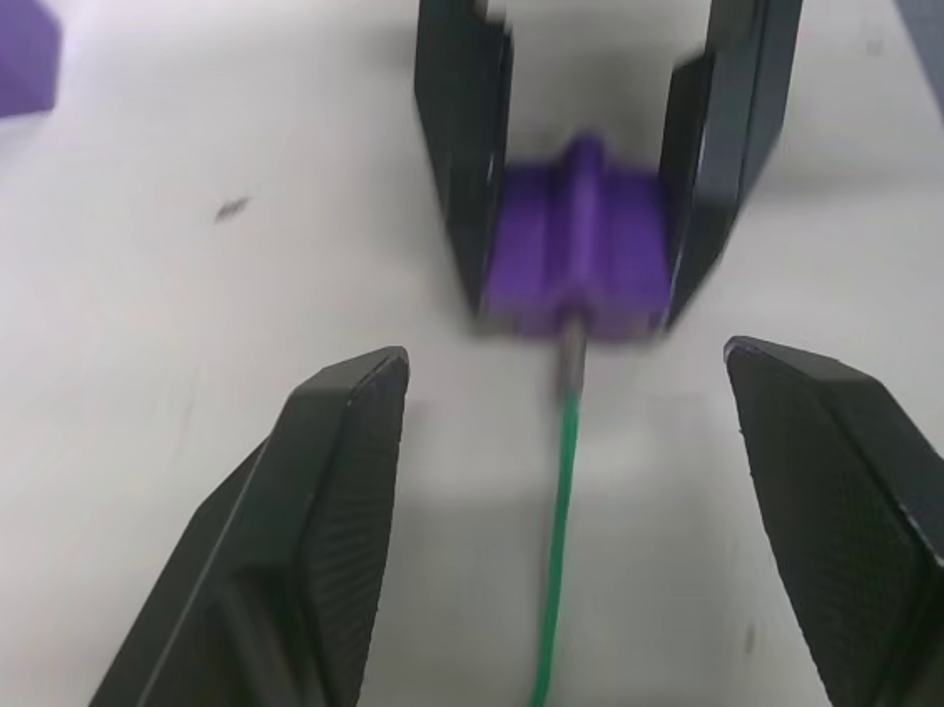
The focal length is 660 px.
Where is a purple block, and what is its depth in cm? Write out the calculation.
Location: (582, 223)
Edges: (576, 313), (587, 138)
Size in the image = √((587 - 576)² + (313 - 138)²) = 175 px
True size ≈ 3.1 cm
Depth = focal length × true size / size in the image = 660 × 3.1 / 175 = 11.7 cm
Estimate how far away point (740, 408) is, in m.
0.092
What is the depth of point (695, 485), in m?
0.116
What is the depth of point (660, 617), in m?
0.107
